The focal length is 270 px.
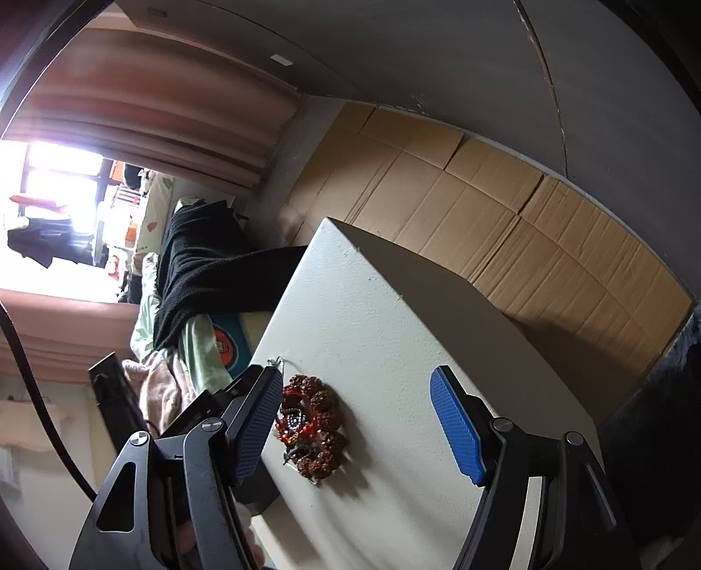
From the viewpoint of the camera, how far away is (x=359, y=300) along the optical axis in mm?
199

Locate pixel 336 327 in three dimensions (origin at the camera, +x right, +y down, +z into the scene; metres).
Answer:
(-0.014, 0.020, 0.214)

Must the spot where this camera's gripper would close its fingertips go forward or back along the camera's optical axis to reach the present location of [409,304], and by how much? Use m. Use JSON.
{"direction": "forward", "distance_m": 0.042}

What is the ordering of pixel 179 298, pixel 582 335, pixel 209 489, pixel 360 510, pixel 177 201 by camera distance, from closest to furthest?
pixel 209 489, pixel 360 510, pixel 582 335, pixel 179 298, pixel 177 201

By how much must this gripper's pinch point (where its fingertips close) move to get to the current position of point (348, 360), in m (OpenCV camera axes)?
(-0.006, 0.008, 0.073)

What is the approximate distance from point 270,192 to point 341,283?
130.9cm

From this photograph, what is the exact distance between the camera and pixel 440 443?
0.141m

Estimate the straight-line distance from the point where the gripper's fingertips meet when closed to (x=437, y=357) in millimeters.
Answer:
52

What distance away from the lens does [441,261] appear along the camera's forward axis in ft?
2.047

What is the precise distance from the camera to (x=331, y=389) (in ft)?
0.701

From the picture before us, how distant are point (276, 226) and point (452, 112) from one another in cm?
92.9

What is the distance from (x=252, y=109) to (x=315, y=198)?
685 mm

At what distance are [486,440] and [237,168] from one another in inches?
60.42

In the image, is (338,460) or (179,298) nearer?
(338,460)

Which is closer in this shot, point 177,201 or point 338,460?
point 338,460

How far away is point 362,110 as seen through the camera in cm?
88.5

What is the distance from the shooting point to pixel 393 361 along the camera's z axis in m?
0.172

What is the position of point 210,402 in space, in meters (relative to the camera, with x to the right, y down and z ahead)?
(-0.091, 0.063, 0.145)

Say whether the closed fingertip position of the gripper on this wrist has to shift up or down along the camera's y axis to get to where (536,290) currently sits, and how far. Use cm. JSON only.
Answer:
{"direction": "up", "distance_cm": 6.0}

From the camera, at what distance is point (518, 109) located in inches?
12.84

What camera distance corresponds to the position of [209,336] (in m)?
0.621

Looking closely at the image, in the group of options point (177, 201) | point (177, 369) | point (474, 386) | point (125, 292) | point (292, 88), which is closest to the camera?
point (474, 386)

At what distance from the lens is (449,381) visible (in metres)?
0.100

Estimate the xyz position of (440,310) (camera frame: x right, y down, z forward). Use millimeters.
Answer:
(63, 6, 193)

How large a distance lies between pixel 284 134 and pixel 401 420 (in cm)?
155.0

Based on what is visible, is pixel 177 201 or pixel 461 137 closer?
pixel 461 137

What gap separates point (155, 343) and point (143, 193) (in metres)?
1.157
